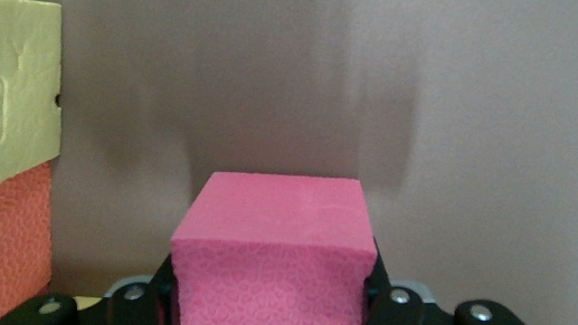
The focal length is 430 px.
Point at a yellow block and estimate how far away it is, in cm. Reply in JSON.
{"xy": [2, 40], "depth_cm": 14.0}
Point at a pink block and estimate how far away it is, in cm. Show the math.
Pixel: (275, 251)
Opposite edges: (174, 271), (370, 271)
Span in the image = 370 - 174 = 196 px
Real span: about 5.7 cm
Depth = focal length * real span / span in the image = 430 * 5.7 / 196 = 12.5 cm
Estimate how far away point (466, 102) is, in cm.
17.4
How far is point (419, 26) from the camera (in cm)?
16.9
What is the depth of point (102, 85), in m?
0.176
